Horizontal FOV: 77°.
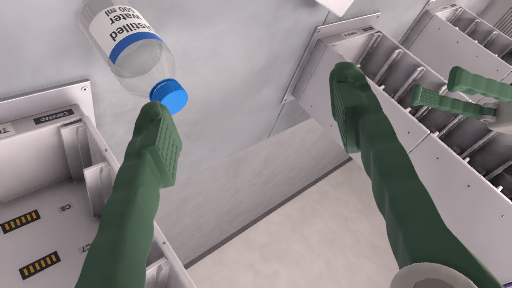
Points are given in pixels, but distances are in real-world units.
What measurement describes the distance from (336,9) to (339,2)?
0.015 metres

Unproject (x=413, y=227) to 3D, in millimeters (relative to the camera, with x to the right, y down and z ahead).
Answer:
(40, 21, 83)

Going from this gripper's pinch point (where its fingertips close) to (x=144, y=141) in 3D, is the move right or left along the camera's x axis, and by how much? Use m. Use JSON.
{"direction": "left", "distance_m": 0.048}

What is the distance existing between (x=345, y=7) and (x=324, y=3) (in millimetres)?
83

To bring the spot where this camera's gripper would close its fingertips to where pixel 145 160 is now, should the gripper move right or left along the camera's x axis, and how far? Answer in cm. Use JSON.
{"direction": "left", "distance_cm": 4.5}

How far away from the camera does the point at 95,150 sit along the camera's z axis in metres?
0.473

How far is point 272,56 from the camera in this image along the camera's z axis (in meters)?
0.753

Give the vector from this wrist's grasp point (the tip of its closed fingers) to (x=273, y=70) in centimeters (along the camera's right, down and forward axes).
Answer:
(4.6, -16.4, 62.7)

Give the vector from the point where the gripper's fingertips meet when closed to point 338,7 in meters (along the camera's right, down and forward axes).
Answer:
(0.167, -0.254, 0.469)

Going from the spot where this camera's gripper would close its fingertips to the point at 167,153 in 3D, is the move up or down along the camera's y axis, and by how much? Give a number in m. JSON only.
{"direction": "down", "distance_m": 0.023}

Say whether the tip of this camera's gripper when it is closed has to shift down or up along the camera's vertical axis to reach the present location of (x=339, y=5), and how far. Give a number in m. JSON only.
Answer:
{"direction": "up", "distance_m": 0.256}

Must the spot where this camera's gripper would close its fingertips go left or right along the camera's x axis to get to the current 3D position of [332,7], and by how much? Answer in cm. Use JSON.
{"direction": "right", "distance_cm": 15.1}

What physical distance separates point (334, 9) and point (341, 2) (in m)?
0.018

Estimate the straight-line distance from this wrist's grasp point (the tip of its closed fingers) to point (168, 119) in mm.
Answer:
44

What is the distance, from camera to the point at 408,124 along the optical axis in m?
0.708

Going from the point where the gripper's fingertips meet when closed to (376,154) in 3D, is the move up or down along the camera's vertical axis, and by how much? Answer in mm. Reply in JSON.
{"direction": "down", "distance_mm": 22}

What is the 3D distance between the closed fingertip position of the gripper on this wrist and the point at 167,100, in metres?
0.202

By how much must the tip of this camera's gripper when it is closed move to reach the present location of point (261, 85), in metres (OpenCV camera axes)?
(0.016, -0.130, 0.644)

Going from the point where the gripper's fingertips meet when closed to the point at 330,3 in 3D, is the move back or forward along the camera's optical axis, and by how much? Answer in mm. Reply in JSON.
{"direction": "forward", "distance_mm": 440}

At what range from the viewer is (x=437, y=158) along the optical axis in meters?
0.685
